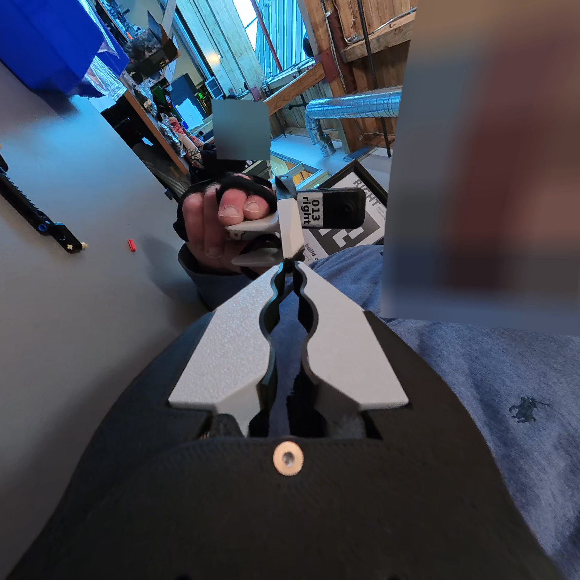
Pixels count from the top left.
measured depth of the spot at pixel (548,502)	6 inches
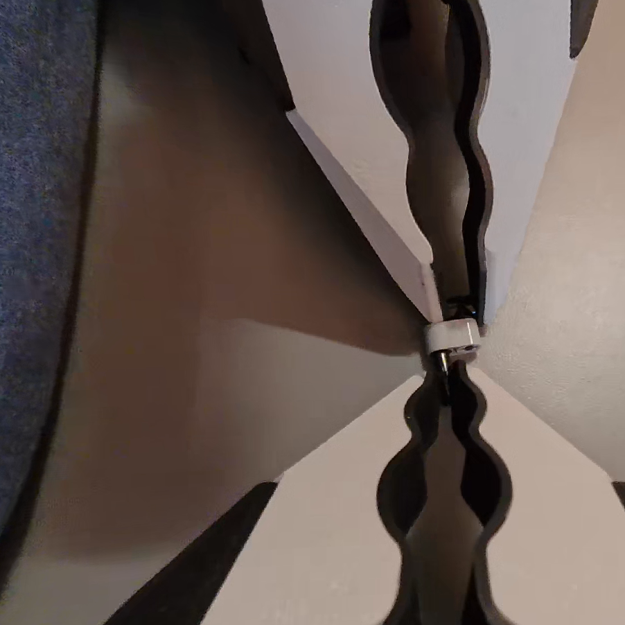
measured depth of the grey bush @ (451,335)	6 inches
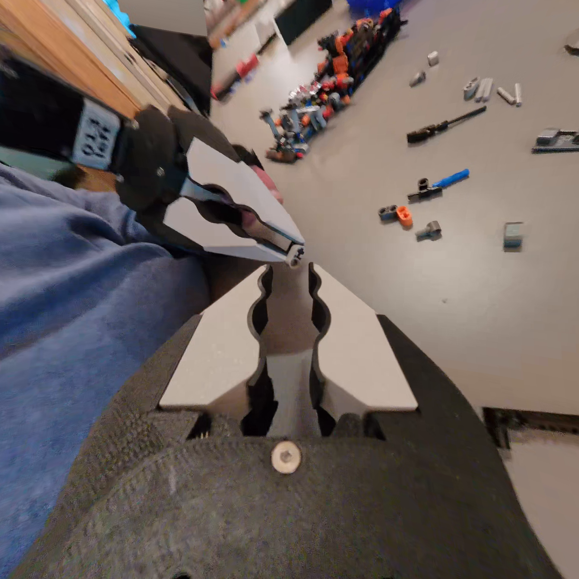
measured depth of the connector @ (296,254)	6 inches
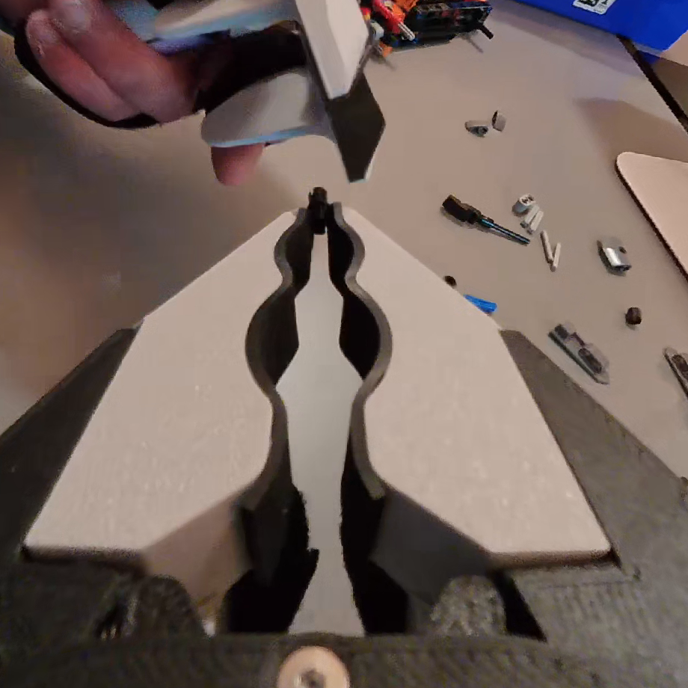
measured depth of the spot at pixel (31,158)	10 inches
